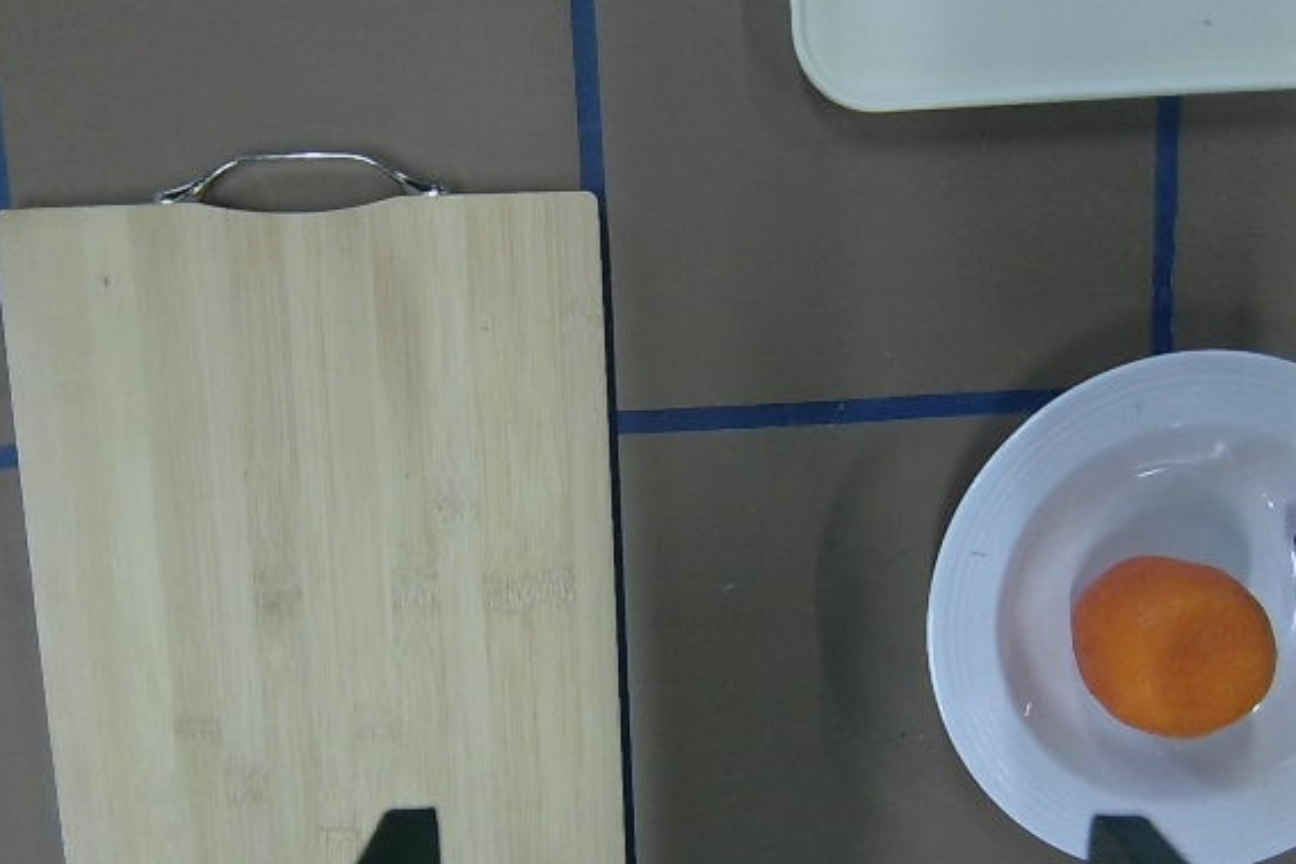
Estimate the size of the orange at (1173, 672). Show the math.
Actual span ≈ 6.9 cm
Edges: (1173, 559), (1173, 735)
Apparent span = 735 − 559 = 176 px
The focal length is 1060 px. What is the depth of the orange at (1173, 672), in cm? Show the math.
Distance = focal length × actual span ÷ apparent span = 1060 × 6.9 ÷ 176 = 41.6 cm
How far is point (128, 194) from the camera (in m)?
0.426
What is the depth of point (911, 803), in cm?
47.7
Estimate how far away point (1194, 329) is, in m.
0.451
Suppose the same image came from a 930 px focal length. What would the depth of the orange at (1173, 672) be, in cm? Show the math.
Distance = focal length × actual span ÷ apparent span = 930 × 6.9 ÷ 176 = 36.5 cm
